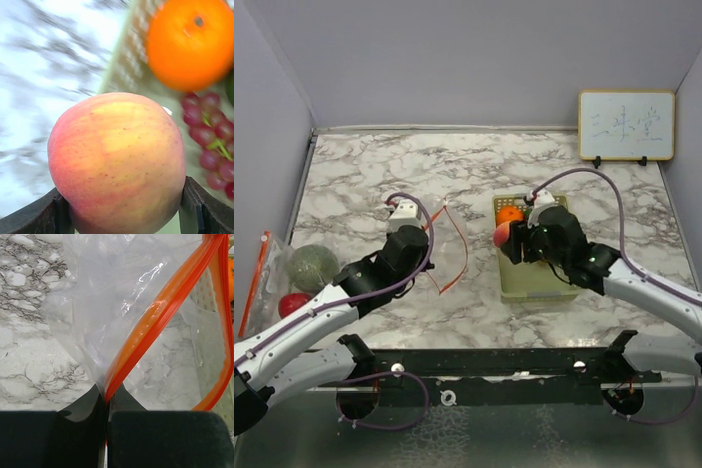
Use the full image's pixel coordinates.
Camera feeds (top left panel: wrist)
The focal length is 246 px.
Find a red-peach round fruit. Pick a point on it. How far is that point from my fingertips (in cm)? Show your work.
Where the fingertips would meet: pixel (129, 180), depth: about 14.9 cm
Red-peach round fruit: pixel (118, 165), depth: about 9.6 cm
Ahead = object depth - fingertip depth = 9.6 - 14.9 = -5.3 cm
Right of the fingertips: about -0.2 cm
Down from the fingertips: about -1.3 cm
Total distance = sqrt(ahead^2 + right^2 + down^2) = sqrt((-5.3)^2 + (-0.2)^2 + (-1.3)^2) = 5.5 cm
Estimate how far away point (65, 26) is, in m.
0.267
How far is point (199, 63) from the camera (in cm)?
17.8
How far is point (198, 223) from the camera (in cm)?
8.8
